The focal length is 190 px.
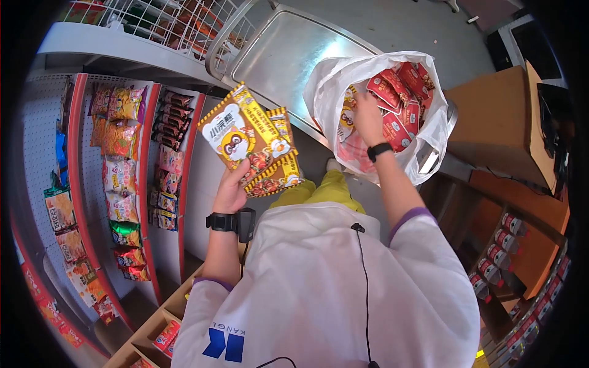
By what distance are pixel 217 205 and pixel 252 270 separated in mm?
143

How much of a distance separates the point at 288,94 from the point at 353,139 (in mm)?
753

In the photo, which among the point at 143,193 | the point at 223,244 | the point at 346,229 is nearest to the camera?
the point at 346,229

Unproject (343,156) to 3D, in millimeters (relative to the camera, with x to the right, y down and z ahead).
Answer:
(127, -64, 480)

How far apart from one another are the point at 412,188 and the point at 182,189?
0.989m

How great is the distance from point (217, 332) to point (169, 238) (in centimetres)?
103.8

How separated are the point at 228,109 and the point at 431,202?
127.4 cm

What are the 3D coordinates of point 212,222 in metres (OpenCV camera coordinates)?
(-0.163, 0.083, 0.338)

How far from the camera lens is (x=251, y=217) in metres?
0.352

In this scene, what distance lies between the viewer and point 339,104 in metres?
0.357

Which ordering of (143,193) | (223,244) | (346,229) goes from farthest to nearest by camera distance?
(143,193)
(223,244)
(346,229)

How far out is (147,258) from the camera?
2.187ft

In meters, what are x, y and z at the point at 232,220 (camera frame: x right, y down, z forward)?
(-0.127, 0.081, 0.358)

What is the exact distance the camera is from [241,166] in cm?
32.3

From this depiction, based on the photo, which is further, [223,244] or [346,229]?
[223,244]

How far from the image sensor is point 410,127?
475 millimetres

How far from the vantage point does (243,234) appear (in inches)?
13.94

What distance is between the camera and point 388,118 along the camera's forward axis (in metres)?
0.499

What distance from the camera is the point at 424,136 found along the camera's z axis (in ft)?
1.242

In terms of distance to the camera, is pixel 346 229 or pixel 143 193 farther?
pixel 143 193

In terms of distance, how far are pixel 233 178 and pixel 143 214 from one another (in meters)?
0.606

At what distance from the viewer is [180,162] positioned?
804 mm
